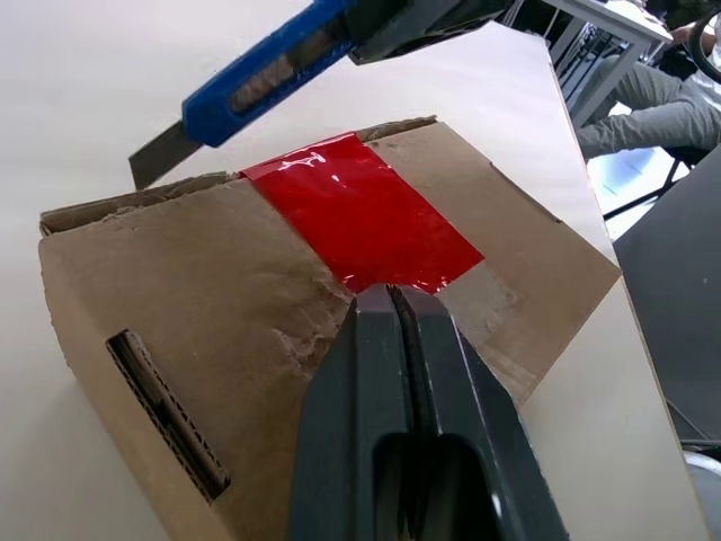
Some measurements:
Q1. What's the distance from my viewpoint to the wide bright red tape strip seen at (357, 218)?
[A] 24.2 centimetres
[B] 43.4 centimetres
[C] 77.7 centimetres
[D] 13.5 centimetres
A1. D

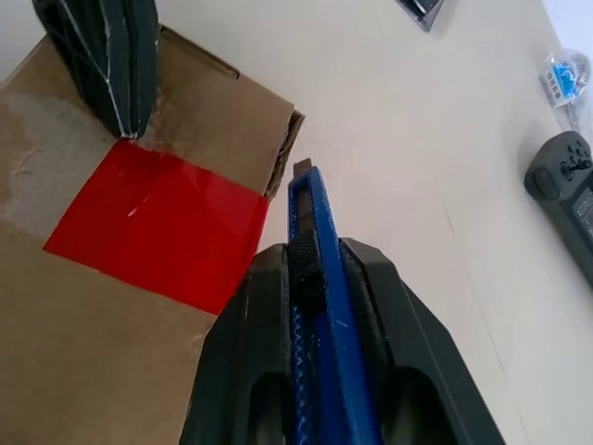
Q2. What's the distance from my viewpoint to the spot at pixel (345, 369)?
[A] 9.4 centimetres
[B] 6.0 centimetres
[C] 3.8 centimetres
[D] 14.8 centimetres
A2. B

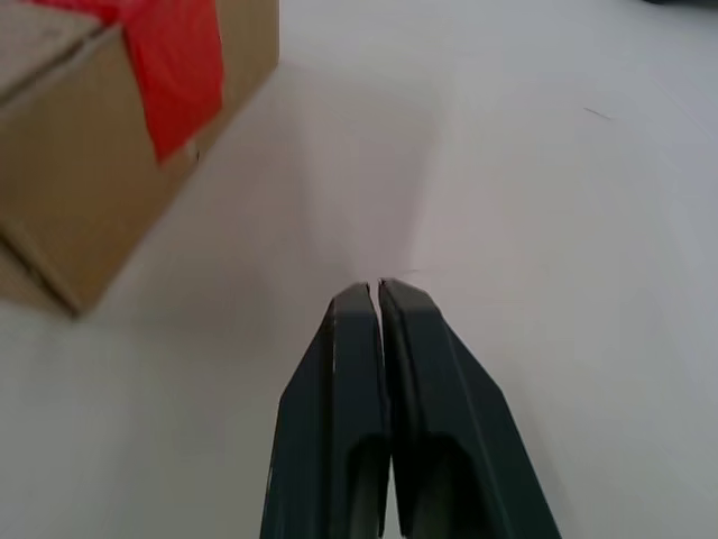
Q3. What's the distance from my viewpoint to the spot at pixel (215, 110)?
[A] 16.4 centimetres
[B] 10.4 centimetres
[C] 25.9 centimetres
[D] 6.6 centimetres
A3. A

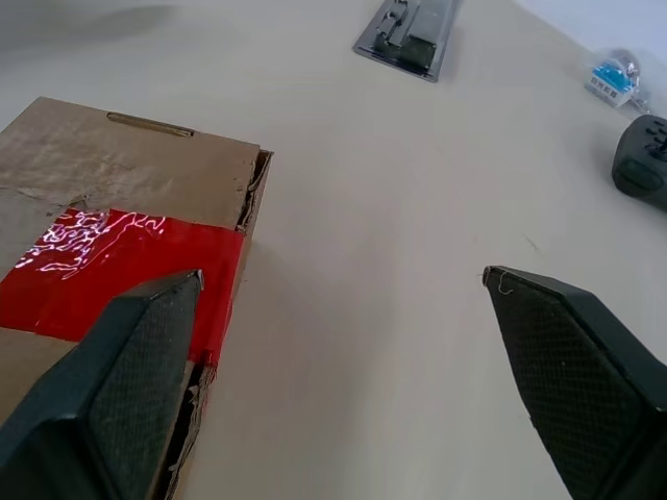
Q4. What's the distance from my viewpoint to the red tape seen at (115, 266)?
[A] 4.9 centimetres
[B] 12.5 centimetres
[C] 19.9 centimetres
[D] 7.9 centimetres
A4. B

